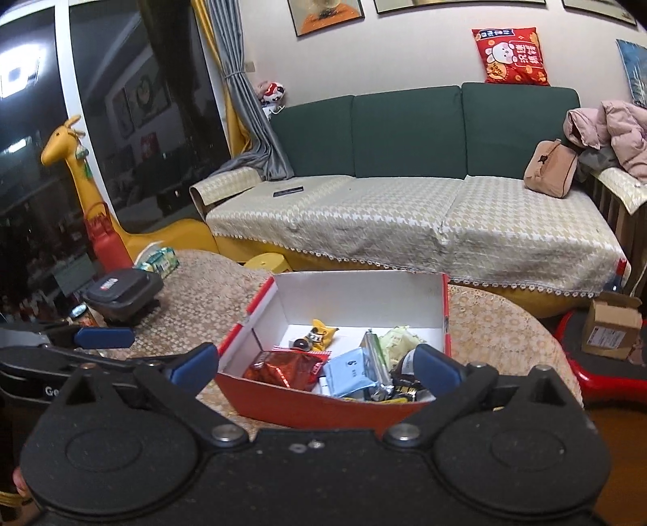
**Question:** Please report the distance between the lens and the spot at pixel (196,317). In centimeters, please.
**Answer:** The camera is 63.6cm from the spot at pixel (196,317).

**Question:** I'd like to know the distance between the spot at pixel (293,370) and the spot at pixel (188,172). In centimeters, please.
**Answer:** approx 207.2cm

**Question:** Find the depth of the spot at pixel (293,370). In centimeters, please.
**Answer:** Roughly 36.1cm.

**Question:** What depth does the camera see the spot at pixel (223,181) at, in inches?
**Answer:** It's roughly 66.7in from the lens.

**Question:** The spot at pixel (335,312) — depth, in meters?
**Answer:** Its depth is about 0.498m.

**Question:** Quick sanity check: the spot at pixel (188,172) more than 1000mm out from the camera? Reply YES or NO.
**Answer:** YES

